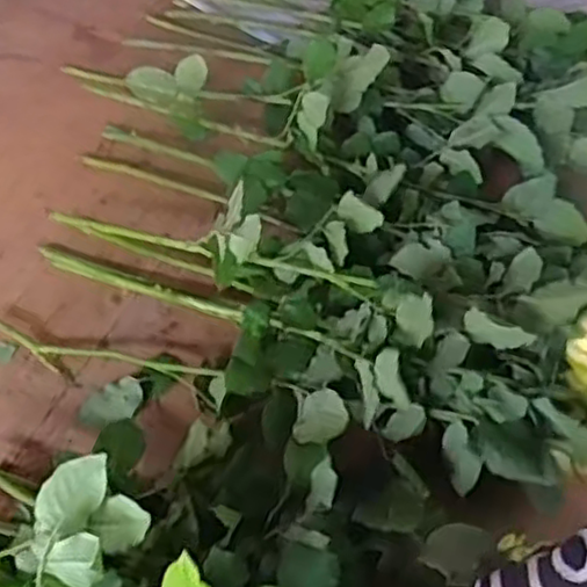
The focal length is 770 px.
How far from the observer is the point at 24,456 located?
67.0 centimetres

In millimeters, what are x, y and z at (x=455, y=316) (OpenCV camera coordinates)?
(135, 18, 633)

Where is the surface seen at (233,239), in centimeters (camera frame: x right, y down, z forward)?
(-4.7, -4.5, 62.6)

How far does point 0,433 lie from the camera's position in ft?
2.23

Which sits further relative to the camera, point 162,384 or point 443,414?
point 162,384

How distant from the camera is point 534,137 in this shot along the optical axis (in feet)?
2.42

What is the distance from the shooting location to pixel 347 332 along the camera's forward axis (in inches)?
24.73

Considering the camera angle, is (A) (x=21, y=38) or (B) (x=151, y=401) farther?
(A) (x=21, y=38)

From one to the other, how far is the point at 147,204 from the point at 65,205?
0.09 m

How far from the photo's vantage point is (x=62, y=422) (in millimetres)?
690

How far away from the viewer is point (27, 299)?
0.77 metres

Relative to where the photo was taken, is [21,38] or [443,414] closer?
[443,414]

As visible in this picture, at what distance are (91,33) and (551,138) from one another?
632mm

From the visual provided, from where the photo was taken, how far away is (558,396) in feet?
1.93

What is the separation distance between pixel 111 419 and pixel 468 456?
0.30 metres

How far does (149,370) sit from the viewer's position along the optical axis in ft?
2.29

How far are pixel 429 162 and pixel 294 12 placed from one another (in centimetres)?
35.5

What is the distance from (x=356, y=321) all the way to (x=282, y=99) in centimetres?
35.2

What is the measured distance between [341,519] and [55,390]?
29.0 centimetres

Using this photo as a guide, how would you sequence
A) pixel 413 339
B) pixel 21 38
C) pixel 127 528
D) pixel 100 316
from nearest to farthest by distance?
pixel 127 528
pixel 413 339
pixel 100 316
pixel 21 38

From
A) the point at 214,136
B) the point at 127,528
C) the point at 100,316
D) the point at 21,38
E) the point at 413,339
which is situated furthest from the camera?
the point at 21,38

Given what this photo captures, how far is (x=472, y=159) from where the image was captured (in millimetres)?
739

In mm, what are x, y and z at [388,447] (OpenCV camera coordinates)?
(74, 118, 605)
